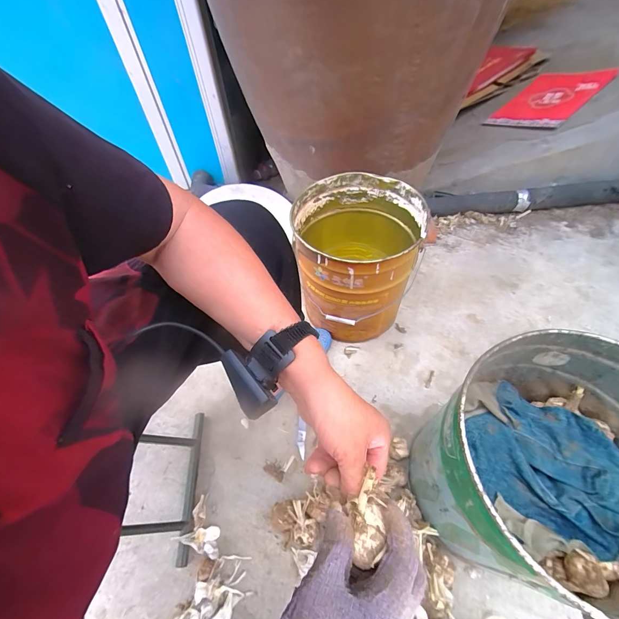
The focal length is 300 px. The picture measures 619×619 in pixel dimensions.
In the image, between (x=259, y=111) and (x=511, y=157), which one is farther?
(x=511, y=157)

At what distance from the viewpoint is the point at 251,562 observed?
1.911 feet

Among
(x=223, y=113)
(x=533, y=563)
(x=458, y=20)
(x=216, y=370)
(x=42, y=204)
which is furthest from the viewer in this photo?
(x=223, y=113)

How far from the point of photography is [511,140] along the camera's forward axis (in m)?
1.150

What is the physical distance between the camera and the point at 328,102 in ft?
2.267

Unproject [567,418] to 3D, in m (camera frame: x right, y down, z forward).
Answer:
(0.410, 0.173, 0.477)

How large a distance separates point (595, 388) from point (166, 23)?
4.379 ft

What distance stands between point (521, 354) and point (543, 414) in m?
0.140

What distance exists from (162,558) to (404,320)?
78.5 cm

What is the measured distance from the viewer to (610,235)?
3.382 feet

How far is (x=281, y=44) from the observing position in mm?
625

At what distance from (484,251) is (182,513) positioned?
44.82 inches

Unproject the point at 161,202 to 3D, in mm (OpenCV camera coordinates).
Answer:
(-130, -94, 268)

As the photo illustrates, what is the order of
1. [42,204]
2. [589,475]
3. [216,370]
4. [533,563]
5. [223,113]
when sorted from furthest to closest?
1. [223,113]
2. [216,370]
3. [589,475]
4. [533,563]
5. [42,204]

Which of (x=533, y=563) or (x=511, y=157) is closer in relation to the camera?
(x=533, y=563)

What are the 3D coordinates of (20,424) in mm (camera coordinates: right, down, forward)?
(-175, 70, 183)

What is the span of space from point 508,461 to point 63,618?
53.9 centimetres

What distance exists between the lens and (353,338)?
0.821 meters

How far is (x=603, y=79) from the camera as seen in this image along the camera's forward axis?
3.797 ft

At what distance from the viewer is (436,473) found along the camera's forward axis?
1.460ft

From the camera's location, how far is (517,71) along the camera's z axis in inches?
51.62

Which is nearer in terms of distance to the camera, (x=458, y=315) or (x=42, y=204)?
(x=42, y=204)

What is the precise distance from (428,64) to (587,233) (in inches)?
33.62
